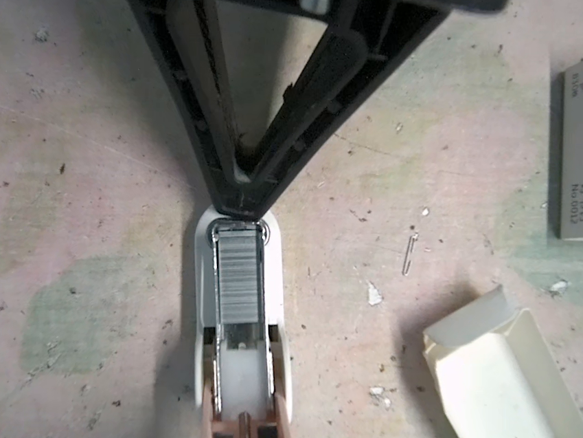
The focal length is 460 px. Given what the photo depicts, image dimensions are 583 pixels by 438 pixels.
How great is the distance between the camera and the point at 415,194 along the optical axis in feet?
0.532

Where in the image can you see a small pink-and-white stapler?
(239, 328)

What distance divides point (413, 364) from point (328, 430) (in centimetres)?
3.5

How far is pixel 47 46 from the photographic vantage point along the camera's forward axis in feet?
0.498

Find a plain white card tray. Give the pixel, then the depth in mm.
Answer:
(513,421), 158 mm

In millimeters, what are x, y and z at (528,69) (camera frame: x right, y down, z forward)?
(80, -46, 172)

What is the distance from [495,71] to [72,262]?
6.10 inches

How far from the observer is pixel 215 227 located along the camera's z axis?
140 millimetres

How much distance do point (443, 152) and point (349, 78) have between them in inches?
2.96

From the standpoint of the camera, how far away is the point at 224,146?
0.401 feet

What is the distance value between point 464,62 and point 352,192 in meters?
0.057

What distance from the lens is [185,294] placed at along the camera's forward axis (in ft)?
0.488

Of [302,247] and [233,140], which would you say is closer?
[233,140]

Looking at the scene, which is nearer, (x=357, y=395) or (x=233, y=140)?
(x=233, y=140)

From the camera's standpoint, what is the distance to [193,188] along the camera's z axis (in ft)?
0.502

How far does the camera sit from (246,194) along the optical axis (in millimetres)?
133

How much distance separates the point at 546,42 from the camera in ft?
0.569

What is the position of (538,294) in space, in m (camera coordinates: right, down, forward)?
(0.083, 0.025, 0.164)
